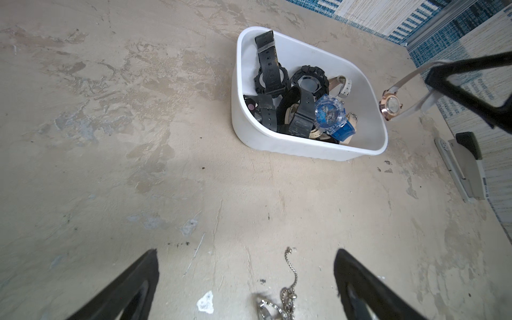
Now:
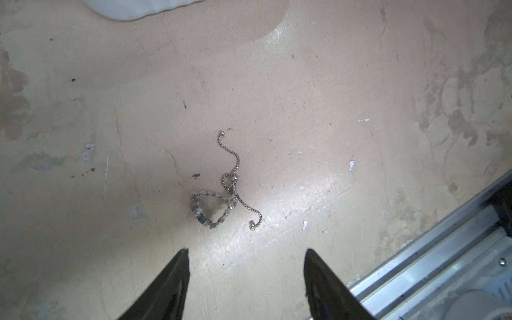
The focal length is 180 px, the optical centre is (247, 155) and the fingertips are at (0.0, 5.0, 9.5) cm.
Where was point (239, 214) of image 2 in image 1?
out of view
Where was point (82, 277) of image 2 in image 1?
out of view
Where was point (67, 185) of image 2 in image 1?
[161, 249]
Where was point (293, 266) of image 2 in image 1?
out of view
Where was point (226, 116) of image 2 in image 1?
[293, 237]
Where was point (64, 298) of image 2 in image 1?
out of view
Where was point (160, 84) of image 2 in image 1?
[257, 195]
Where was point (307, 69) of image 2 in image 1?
[347, 223]
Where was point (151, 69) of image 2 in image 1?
[254, 182]
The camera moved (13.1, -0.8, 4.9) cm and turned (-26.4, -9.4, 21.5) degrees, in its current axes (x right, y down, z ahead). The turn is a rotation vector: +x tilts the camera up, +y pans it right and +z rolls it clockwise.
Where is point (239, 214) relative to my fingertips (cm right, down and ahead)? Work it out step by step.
Same point in image 1: out of view, so can't triangulate
Estimated depth ≈ 17.9 cm
Right of the camera ≈ -0.8 cm
Down from the camera ≈ 5.5 cm
From the fingertips = (right, down, depth) − fingertips = (-0.8, 5.5, 17.9) − (0.0, 5.0, 9.5) = (-0.8, 0.5, 8.4) cm
If I closed now, would that point be between the fingertips? no
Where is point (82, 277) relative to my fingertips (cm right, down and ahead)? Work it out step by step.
Same point in image 1: out of view, so can't triangulate
Estimated depth ≈ 16.2 cm
Right of the camera ≈ -14.9 cm
Down from the camera ≈ 10.4 cm
From the fingertips = (right, down, depth) − fingertips = (-14.9, 10.4, 16.2) − (0.0, 5.0, 9.5) = (-14.9, 5.4, 6.7) cm
If I closed now, would that point be between the fingertips? no
